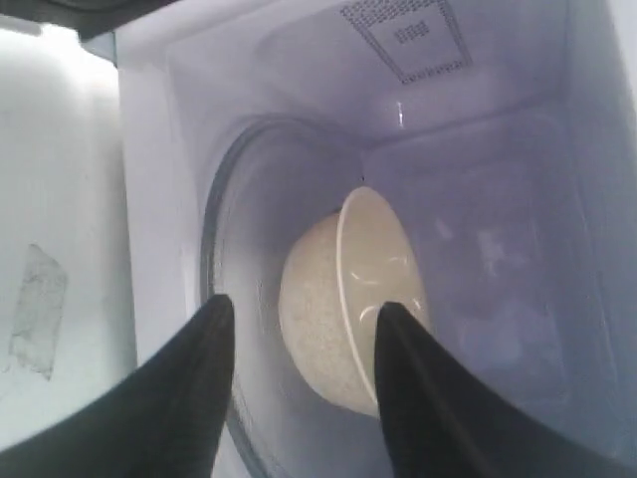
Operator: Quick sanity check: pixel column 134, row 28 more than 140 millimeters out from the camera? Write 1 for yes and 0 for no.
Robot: 1
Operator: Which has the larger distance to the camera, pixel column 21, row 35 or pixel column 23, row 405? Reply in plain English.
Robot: The more distant is pixel column 21, row 35.
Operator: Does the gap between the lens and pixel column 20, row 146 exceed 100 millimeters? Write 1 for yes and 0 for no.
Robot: 1
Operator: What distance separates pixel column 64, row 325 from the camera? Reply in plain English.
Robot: The camera is 207 millimeters from pixel column 64, row 325.
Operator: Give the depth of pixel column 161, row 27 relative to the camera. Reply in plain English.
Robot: About 208 millimeters.
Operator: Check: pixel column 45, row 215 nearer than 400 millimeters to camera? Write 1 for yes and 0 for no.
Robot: 1
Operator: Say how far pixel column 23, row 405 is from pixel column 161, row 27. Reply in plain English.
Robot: roughly 158 millimeters
